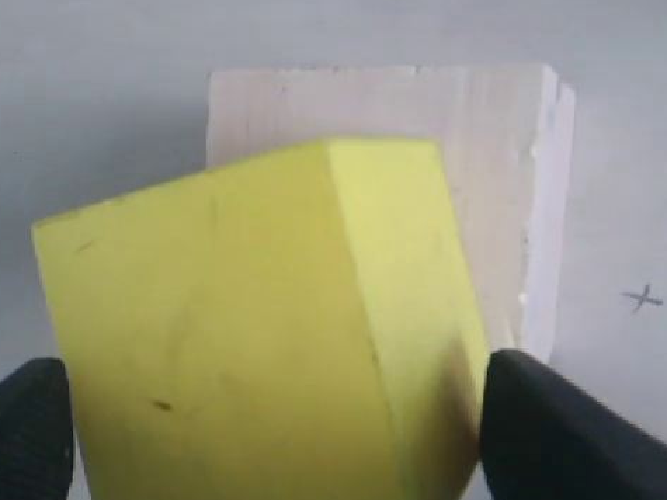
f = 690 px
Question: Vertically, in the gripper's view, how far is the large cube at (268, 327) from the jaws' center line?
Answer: That's 2.1 centimeters up, gripper frame.

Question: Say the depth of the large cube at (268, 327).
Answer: Depth: 10.3 centimeters.

